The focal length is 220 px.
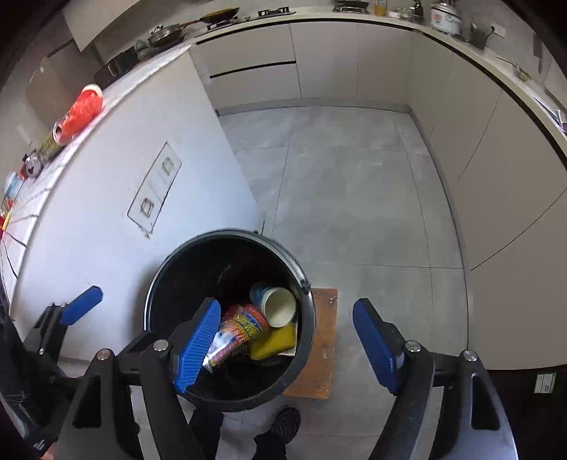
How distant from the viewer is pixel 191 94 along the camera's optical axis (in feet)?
1.367

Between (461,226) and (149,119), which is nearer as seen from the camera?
(149,119)

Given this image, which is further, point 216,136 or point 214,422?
point 214,422

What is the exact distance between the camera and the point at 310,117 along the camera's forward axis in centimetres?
145.4

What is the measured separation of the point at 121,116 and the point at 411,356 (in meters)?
0.435

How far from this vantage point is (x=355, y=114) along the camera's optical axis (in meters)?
1.409

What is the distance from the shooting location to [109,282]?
272 millimetres

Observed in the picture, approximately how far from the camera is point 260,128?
148.2 cm

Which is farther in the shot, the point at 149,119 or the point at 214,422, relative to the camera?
the point at 214,422

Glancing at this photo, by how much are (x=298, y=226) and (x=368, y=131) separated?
90.4 cm

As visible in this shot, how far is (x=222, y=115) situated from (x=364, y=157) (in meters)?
1.339

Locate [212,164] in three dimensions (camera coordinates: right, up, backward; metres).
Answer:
(-0.217, 0.236, -0.590)

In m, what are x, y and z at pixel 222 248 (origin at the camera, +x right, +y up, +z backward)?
(-0.096, -0.007, -0.320)

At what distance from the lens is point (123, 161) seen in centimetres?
27.4

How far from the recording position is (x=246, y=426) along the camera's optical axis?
27.34 inches

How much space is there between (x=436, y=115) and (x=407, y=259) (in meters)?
0.900

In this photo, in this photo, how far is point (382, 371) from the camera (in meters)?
0.068
